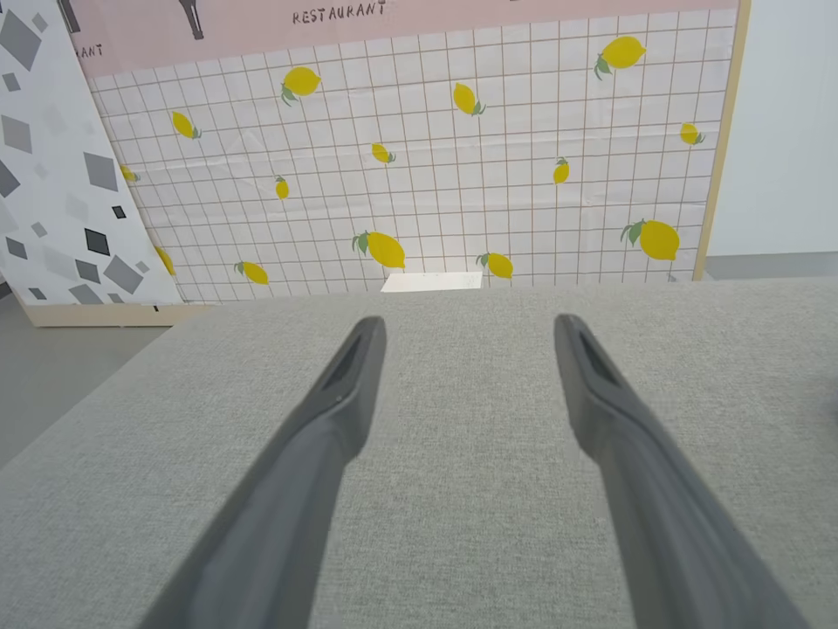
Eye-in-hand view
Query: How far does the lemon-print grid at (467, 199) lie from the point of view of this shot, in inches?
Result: 36.0 in
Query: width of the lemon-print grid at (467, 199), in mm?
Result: 469 mm
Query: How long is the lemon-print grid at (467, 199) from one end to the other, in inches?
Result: 49.6 in
